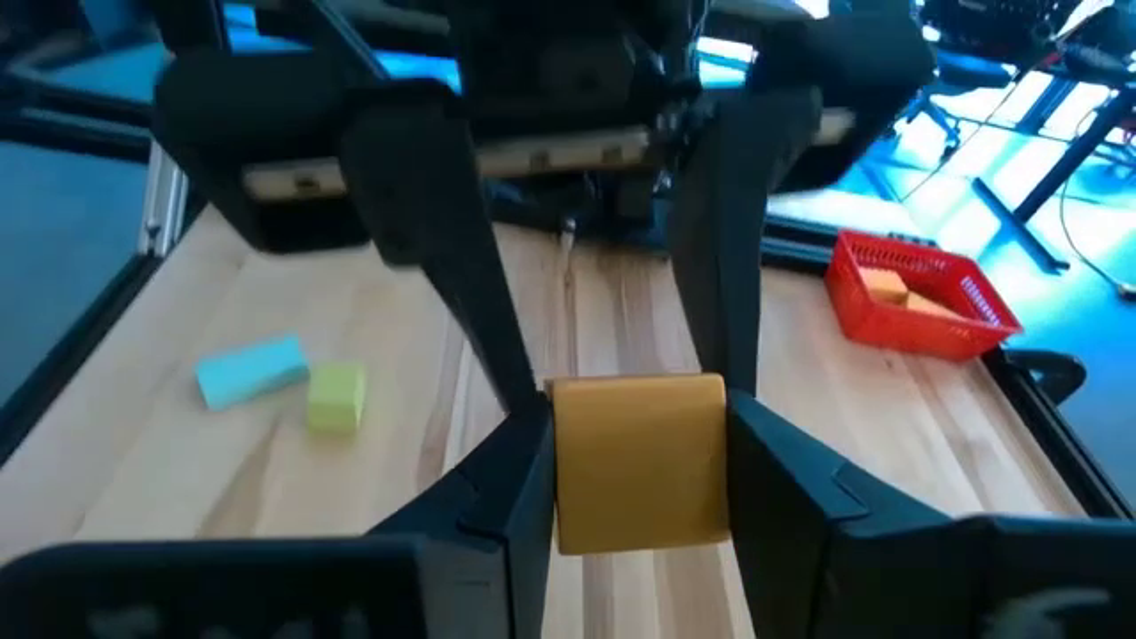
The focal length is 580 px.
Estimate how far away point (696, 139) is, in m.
0.15
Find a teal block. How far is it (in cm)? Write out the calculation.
Location: (251, 371)
Endpoints: (244, 348), (259, 392)
Span in the image = √((259 - 244)² + (392 - 348)²) = 46 px
Real span ≈ 3.0 cm
Depth = focal length · real span / span in the image = 580 · 3.0 / 46 = 37.8 cm
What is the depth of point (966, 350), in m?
0.54
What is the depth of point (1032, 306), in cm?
244.2
